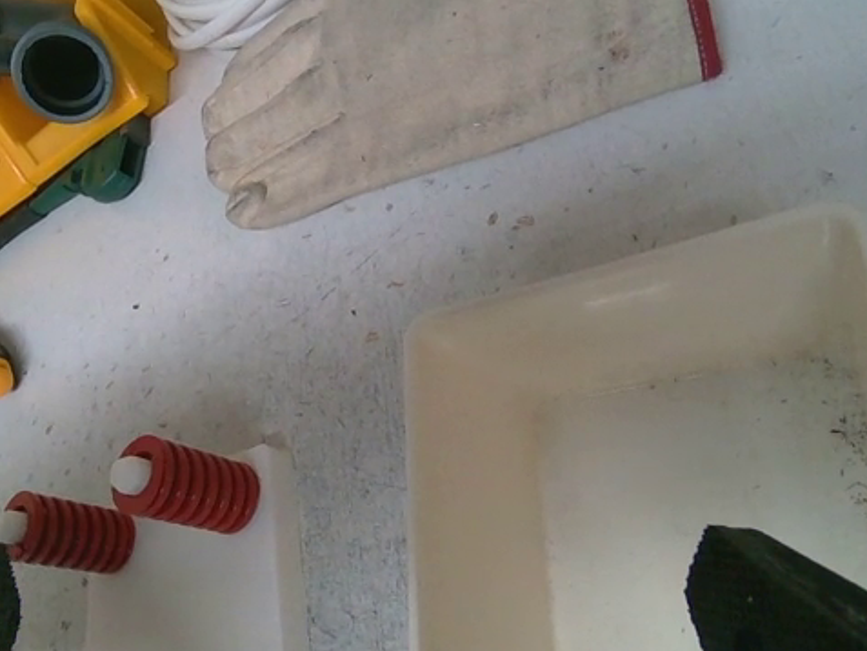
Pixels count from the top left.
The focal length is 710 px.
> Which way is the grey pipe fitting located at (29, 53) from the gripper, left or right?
left
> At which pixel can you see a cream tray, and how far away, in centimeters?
(666, 495), 20.9 cm
